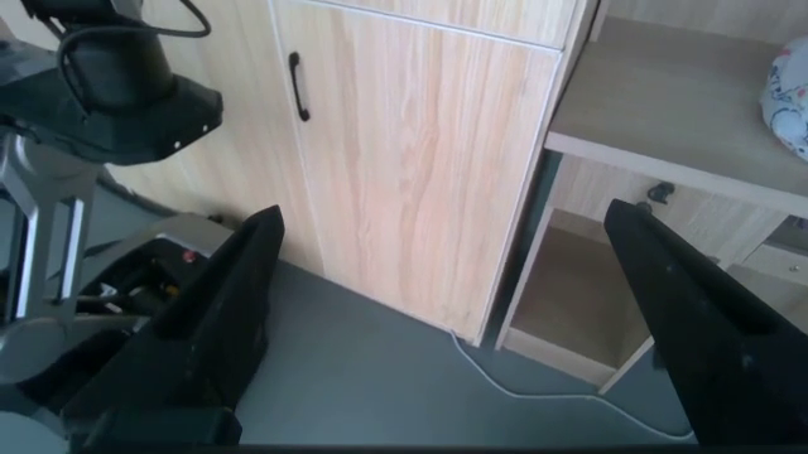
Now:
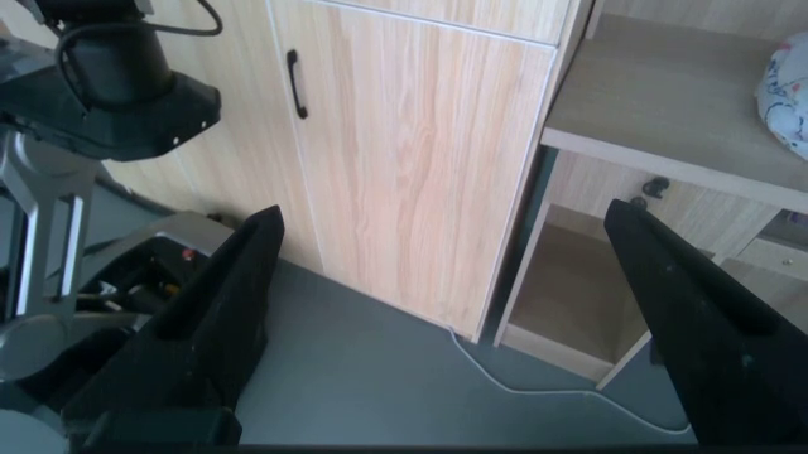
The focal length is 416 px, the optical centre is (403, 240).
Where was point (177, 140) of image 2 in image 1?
[178, 144]
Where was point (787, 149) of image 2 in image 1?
[794, 155]
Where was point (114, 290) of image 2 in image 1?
[114, 292]
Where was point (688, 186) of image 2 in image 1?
[694, 191]
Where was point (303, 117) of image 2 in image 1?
[305, 120]
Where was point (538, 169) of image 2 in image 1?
[541, 173]
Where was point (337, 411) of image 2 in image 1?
[338, 415]
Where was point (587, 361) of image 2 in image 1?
[589, 365]
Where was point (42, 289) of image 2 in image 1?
[42, 291]
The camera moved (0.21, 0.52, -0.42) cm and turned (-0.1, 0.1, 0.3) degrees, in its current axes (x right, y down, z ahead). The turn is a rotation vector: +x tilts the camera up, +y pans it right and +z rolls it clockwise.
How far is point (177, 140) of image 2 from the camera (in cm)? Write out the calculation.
In image 1: (178, 144)
Lens distortion: small
With the camera's turn undone = (178, 144) rotated by (0.1, -0.1, -0.3) degrees = (176, 144)
Disparity in y = 144 − 140 = 4 px, too small to triangulate
Depth ≈ 43.3 cm
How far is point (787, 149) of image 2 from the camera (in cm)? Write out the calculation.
In image 1: (794, 155)
Lens distortion: small
With the camera's turn undone = (794, 155) rotated by (0.1, -0.1, -0.3) degrees = (792, 152)
Disparity in x = 792 − 787 = 5 px, too small to triangulate
Depth ≈ 55.8 cm
